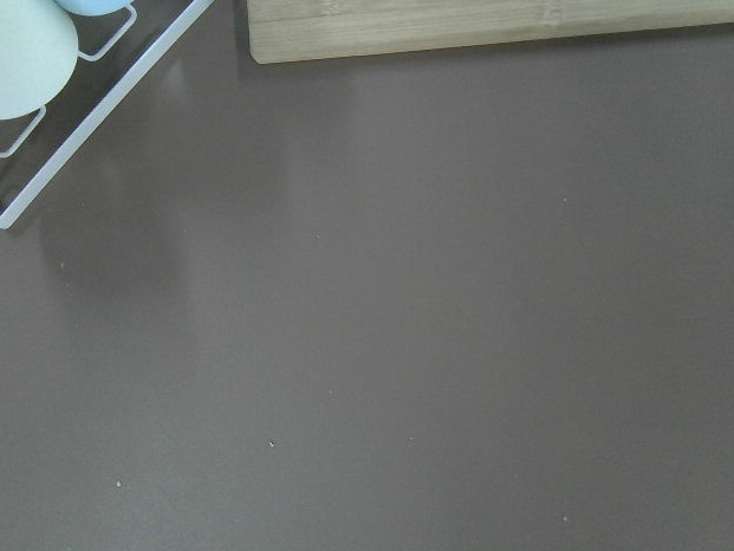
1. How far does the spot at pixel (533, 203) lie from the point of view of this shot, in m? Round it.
About 0.35 m.
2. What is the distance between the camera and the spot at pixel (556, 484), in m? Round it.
About 0.35 m.
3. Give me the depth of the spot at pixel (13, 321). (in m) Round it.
About 0.38 m.
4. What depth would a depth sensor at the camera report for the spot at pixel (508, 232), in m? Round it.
About 0.35 m.
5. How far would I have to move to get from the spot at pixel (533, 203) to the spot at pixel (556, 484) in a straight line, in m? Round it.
About 0.18 m.
